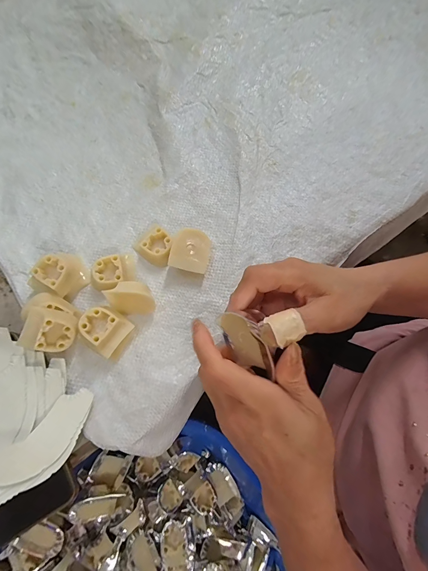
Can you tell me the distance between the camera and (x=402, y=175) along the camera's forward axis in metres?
0.343

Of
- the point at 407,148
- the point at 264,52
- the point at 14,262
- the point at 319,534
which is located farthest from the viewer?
the point at 264,52

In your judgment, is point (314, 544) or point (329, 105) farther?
point (329, 105)

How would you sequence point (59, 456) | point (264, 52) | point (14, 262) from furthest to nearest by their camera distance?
point (264, 52)
point (14, 262)
point (59, 456)

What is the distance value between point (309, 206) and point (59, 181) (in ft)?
0.964

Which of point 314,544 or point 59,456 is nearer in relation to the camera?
point 314,544

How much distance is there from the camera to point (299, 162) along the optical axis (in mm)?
350

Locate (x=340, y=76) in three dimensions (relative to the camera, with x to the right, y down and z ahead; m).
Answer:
(0.171, -0.283, 0.388)

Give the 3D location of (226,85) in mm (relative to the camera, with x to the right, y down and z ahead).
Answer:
(17, -267, 384)

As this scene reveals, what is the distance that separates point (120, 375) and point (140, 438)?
0.060 metres

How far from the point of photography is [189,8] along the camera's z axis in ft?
1.394

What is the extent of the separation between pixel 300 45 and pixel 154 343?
1.484ft

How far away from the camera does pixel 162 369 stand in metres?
0.275

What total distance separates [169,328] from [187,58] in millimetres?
361

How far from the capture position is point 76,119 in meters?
0.369

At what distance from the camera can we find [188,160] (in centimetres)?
34.4

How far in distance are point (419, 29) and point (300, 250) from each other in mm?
401

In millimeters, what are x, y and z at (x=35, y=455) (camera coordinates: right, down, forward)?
(-151, 143, 243)

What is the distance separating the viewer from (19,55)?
39.5 cm

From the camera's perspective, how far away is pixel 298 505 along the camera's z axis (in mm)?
190

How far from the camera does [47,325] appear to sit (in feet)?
0.832

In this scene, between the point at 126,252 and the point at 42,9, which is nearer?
the point at 126,252

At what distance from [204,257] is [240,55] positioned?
0.312 m
